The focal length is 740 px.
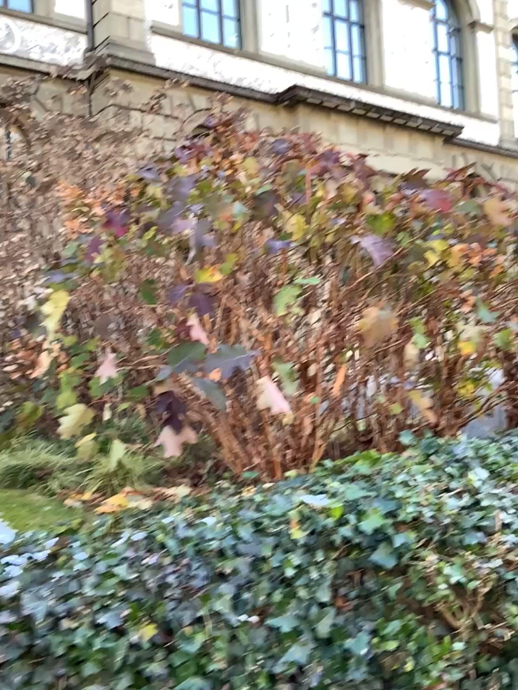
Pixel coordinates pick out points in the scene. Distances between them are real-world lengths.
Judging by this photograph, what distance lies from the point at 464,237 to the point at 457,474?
1.62 meters

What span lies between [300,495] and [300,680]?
61 centimetres

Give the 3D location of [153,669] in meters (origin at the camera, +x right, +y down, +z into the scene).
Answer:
(-0.24, 0.76, 1.72)

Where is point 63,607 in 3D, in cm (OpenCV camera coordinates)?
(-45, 60, 170)

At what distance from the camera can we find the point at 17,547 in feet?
6.44

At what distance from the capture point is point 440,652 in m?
2.02

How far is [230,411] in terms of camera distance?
10.6ft

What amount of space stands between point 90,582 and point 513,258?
8.82 feet

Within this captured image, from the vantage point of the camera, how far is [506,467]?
2676mm

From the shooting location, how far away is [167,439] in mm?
2816

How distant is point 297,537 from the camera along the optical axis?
6.97ft

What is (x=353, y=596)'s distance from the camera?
6.78 feet

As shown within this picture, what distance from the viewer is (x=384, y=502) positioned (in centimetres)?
226

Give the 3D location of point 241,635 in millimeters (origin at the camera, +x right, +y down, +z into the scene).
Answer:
(-45, 730, 1855)

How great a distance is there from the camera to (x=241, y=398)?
10.7 feet
